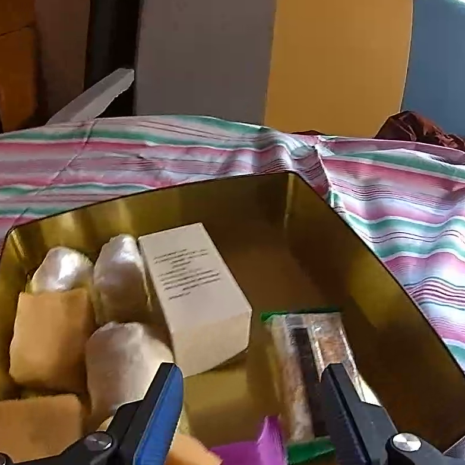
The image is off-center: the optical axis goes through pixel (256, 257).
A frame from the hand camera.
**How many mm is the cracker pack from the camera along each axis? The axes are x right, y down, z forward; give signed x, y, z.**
[37, 56, 219]

